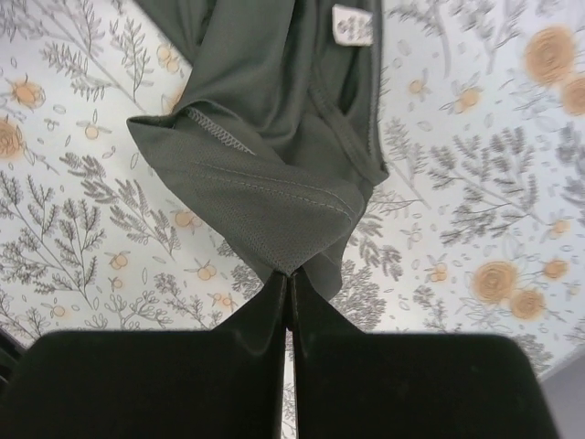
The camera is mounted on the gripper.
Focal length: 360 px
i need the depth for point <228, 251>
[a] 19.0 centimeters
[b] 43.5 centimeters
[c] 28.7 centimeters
[c] 28.7 centimeters
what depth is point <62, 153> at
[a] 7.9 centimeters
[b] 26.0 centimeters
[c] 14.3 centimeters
[b] 26.0 centimeters
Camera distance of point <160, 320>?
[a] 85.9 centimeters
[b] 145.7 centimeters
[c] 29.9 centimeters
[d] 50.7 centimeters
[c] 29.9 centimeters
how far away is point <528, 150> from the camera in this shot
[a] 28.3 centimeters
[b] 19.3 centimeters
[a] 28.3 centimeters
